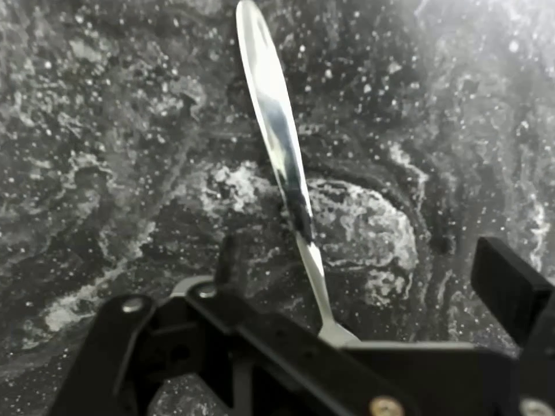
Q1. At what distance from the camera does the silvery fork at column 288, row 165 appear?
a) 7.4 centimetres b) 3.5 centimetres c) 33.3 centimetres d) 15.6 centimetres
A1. d

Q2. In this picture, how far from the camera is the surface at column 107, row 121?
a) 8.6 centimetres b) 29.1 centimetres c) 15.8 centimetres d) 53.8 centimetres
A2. c

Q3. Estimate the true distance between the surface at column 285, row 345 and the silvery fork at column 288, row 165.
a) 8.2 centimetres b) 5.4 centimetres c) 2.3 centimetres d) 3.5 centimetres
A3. a

